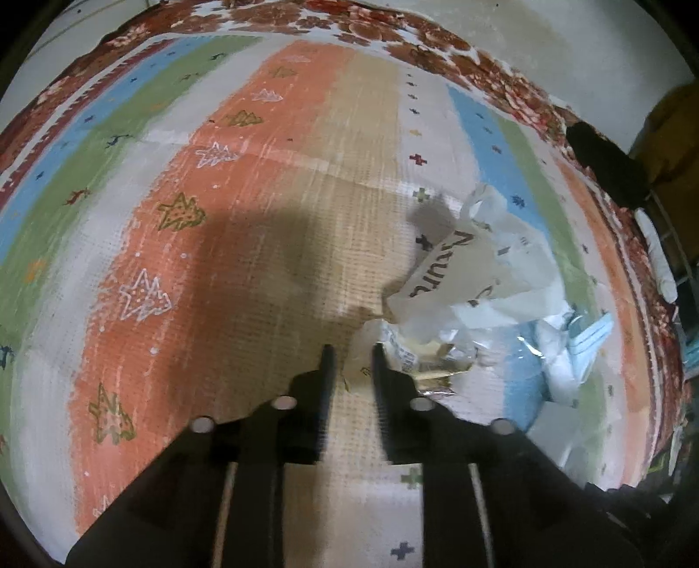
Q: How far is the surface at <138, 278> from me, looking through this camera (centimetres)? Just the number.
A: 13.6
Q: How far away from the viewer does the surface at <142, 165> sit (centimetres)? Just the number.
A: 16.8
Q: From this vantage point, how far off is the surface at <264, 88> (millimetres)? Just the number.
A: 253
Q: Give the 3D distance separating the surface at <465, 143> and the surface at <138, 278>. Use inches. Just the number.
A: 15.6
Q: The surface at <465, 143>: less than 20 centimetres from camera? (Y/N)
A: N
